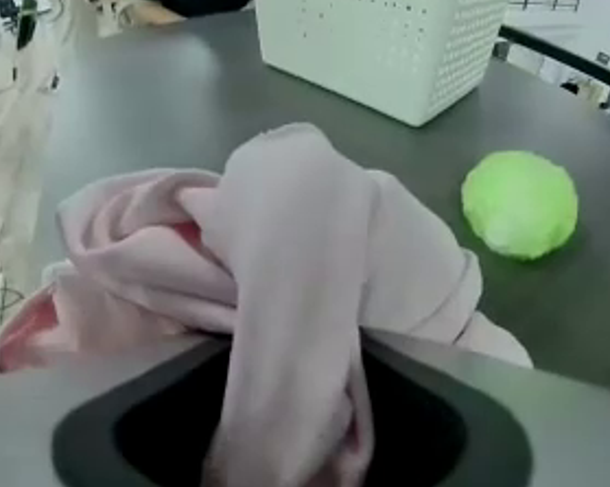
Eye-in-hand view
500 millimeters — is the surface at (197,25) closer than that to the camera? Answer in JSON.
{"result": false}

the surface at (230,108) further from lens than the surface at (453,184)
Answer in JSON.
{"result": true}

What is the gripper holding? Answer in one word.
Cloth

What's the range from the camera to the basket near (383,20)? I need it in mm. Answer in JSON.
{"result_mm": 293}

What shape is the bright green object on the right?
The bright green object is roughly round, like a ball.

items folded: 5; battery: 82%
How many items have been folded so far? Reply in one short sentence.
So far, 5 items have been folded.

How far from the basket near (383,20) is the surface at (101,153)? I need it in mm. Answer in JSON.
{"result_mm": 355}

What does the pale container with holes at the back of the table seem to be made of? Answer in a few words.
Light-coloured plastic

